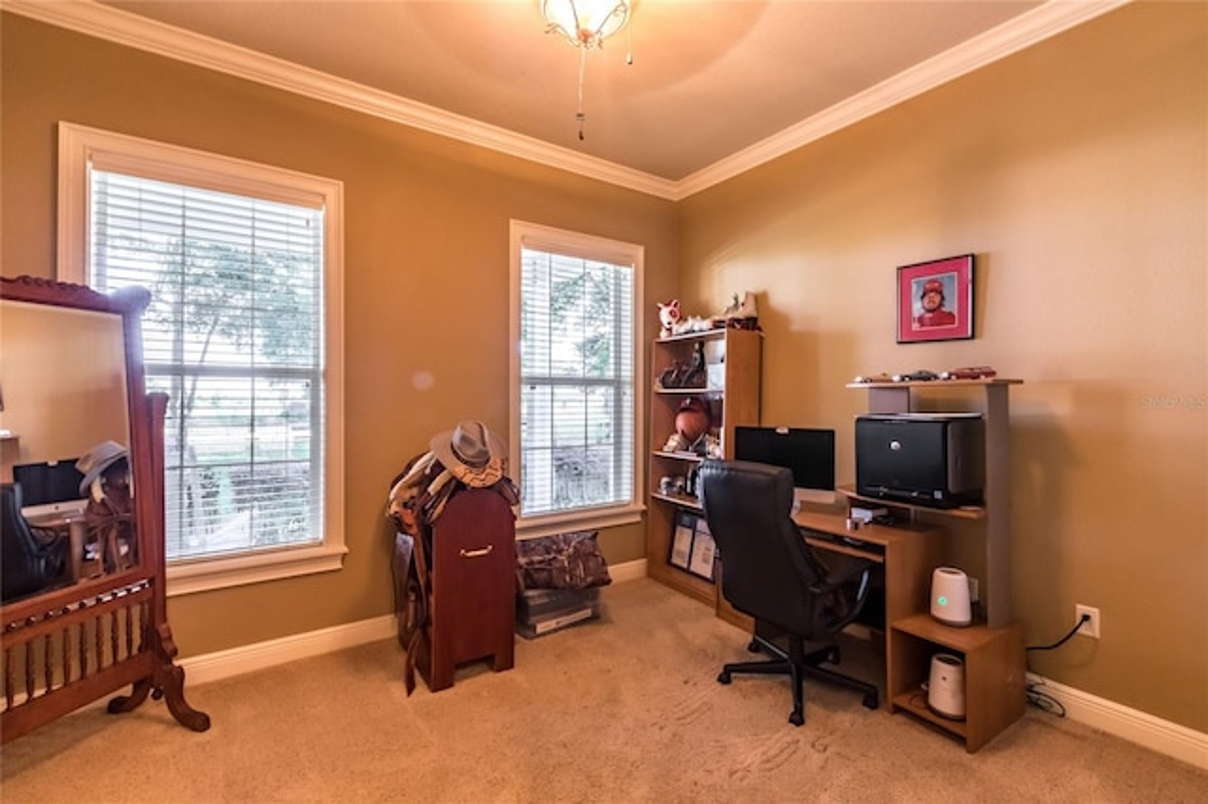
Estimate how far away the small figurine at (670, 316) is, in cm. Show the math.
Edges: (668, 301), (672, 335)
Physical size ≈ 23.3 cm
Size in pixels = sqrt((672 - 668)^2 + (335 - 301)^2) = 34 px
Focal length ≈ 550 px
Distance from the camera = focal length * physical size / size in pixels = 550 * 23.3 / 34 = 376.9 cm
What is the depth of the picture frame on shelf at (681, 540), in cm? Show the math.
Edges: (687, 512), (678, 568)
Physical size ≈ 39.0 cm
Size in pixels = sqrt((687 - 678)^2 + (568 - 512)^2) = 57 px
Distance from the camera = focal length * physical size / size in pixels = 550 * 39.0 / 57 = 376.3 cm
